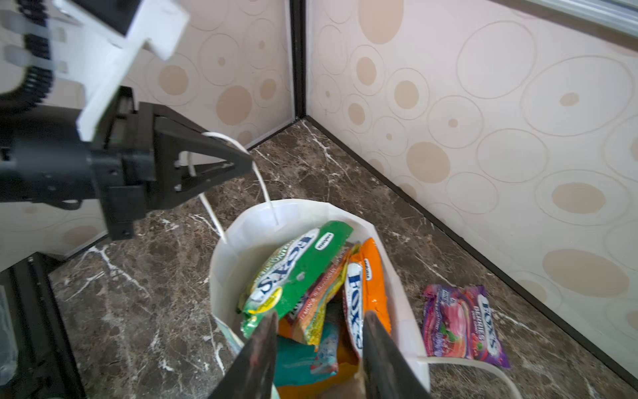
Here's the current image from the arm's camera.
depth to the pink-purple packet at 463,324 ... 41 cm
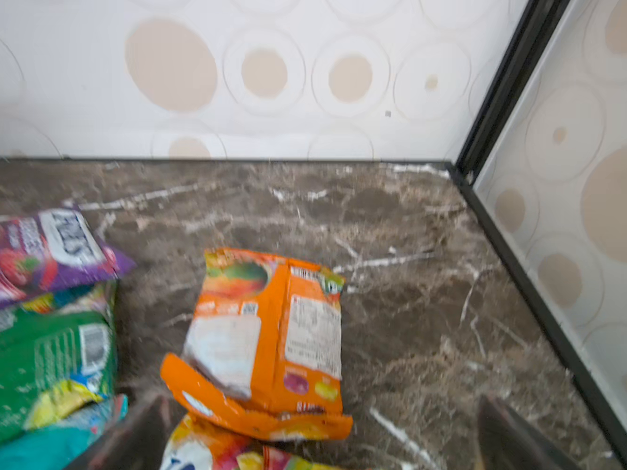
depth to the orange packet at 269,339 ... 23 cm
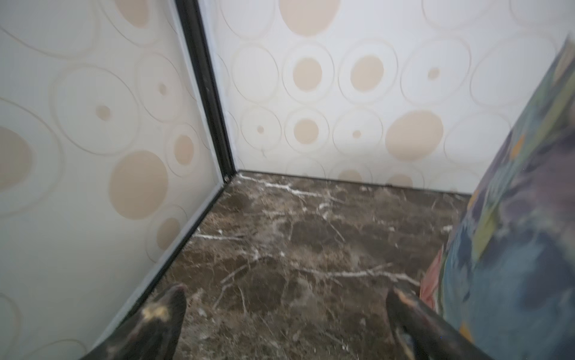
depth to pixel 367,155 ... 46 cm
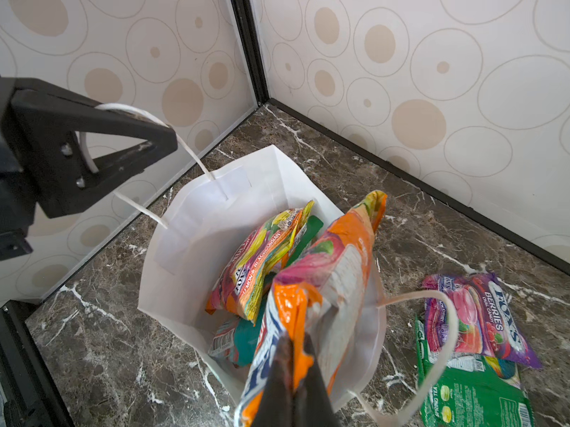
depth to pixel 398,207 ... 49 cm
